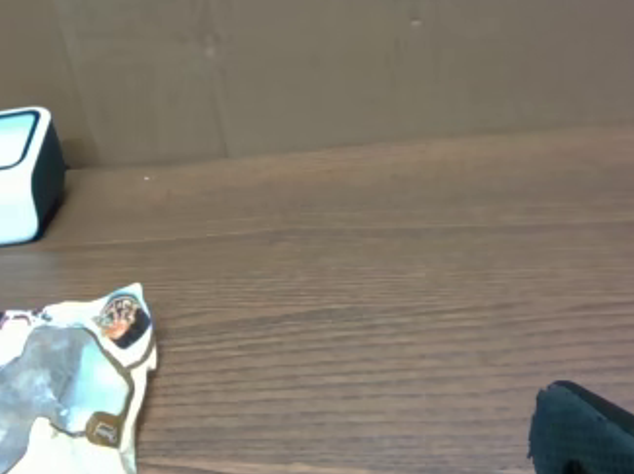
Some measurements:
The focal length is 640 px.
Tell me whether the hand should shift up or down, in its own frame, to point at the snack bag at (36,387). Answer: Move down.
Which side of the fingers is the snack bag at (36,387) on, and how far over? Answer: About 107 mm left, I think.
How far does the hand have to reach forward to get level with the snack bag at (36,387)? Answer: 189 mm.
